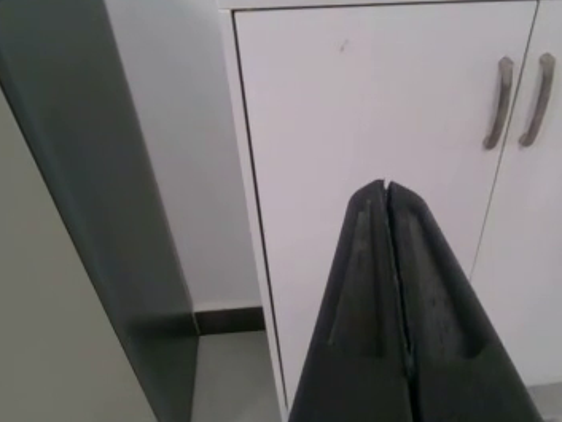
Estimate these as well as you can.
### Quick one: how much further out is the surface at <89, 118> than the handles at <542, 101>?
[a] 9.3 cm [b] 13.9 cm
[b]

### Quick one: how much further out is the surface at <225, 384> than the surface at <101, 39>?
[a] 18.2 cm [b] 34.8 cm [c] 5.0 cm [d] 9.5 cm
[b]

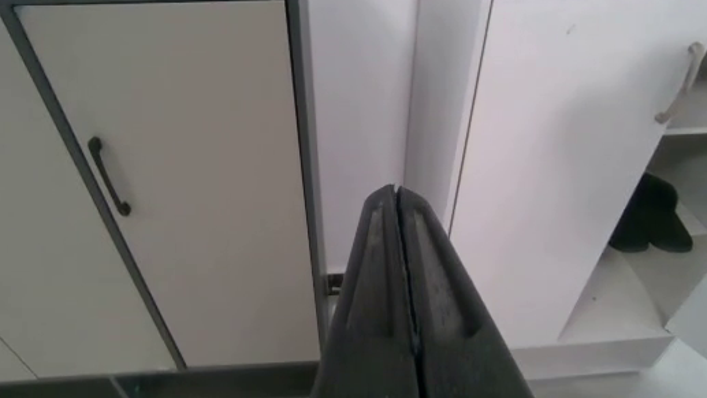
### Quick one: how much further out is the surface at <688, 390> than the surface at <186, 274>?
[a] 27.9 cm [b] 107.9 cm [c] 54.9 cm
[a]

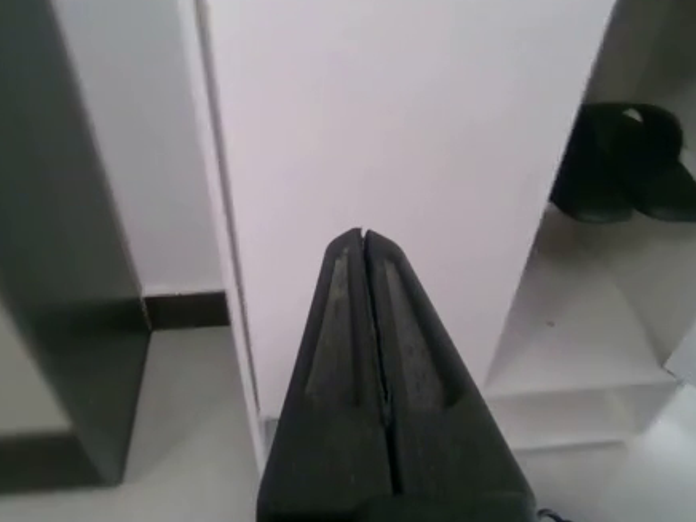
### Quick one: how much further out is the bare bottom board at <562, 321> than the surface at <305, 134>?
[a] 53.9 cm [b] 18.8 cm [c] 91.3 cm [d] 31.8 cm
[d]

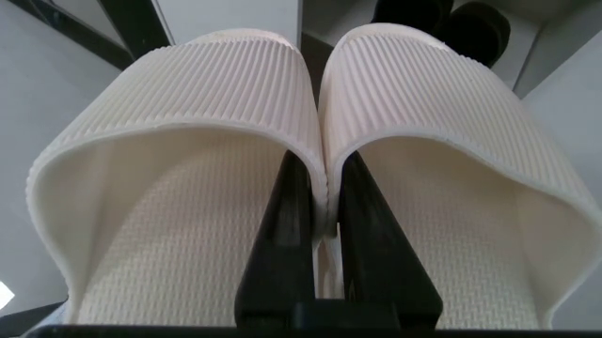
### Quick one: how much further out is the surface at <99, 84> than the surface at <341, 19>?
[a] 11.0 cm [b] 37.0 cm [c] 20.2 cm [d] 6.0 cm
[b]

